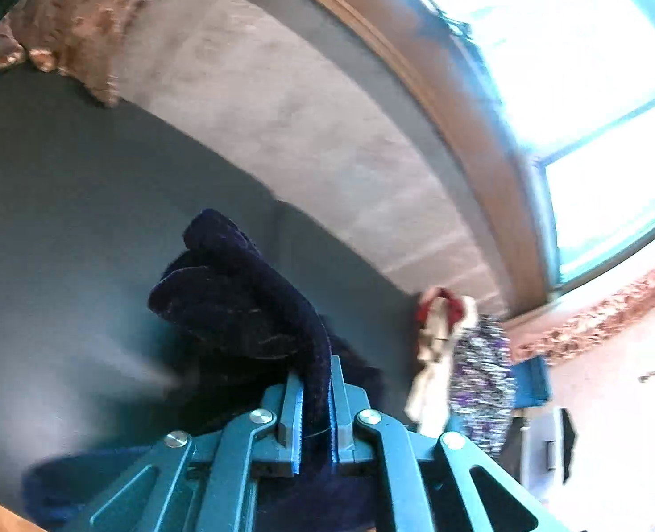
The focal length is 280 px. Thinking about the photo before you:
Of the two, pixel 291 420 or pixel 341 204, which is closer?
pixel 291 420

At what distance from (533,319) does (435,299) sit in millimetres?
454

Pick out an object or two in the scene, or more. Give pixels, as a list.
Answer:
- dark velvet garment [249,308]

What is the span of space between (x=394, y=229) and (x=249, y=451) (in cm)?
58.8

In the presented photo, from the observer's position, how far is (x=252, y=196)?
454 millimetres

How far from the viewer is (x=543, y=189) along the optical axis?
1.575ft

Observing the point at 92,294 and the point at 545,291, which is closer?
the point at 92,294

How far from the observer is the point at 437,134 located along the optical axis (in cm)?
42.2

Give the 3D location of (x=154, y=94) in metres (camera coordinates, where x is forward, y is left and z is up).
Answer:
(0.338, 0.295, 0.309)

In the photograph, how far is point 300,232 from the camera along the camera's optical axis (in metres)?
0.51

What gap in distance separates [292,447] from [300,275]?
0.39 meters

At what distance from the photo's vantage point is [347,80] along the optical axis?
361mm

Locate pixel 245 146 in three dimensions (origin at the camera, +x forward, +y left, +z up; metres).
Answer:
(0.455, 0.148, 0.222)

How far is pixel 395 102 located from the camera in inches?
15.16

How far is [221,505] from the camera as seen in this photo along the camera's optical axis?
3.9cm

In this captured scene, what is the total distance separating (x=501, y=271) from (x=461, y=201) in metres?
0.31

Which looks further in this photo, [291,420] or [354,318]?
[354,318]

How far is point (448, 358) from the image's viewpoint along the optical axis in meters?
0.56
